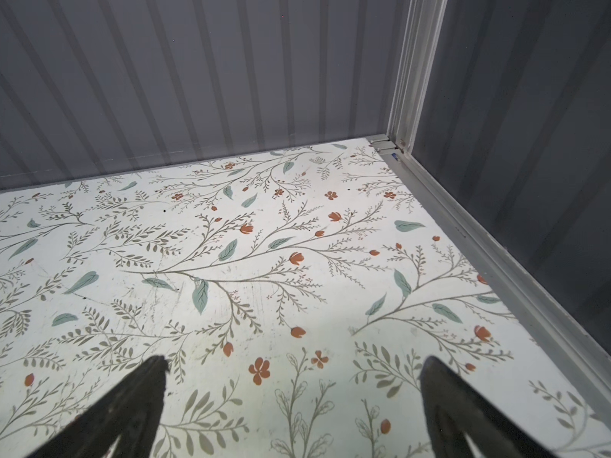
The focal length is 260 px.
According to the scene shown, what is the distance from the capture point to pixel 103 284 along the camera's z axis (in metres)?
0.25

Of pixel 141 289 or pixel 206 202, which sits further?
pixel 206 202

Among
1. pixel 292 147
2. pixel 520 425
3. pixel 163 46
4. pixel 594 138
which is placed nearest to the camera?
pixel 520 425

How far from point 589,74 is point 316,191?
258 mm

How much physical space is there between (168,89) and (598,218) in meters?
0.51

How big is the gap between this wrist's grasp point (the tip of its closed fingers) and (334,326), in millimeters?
128

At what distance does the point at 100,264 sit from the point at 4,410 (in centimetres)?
12.8

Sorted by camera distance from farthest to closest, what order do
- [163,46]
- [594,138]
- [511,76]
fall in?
[163,46], [511,76], [594,138]

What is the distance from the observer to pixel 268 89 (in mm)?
407

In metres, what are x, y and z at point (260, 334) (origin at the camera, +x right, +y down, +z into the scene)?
(-0.038, 0.082, 0.213)

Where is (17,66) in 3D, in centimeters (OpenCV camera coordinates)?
(-38.8, -20.5, 32.2)

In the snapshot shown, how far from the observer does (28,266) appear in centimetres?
27.1

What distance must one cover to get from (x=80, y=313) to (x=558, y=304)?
444 millimetres

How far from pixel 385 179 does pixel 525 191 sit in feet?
0.48

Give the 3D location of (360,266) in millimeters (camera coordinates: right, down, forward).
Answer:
(53, 35, 258)

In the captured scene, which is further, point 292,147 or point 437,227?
point 292,147

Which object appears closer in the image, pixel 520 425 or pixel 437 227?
pixel 520 425

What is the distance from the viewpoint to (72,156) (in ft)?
1.34

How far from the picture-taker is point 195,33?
0.34m

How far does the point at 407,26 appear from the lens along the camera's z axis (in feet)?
1.26

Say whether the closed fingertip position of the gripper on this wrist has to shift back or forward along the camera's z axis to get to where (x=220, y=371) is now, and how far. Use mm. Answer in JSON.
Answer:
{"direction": "forward", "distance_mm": 99}

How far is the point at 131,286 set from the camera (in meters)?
0.25

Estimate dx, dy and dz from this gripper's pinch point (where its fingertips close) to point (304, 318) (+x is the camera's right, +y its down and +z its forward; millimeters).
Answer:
(5, 23, 127)

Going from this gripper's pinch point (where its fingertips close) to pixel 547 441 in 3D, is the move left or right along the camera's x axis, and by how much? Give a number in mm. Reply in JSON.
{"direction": "right", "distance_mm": 150}

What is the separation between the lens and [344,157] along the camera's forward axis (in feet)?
1.32

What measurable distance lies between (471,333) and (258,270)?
0.19 m

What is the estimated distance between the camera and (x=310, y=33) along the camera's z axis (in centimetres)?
37.0
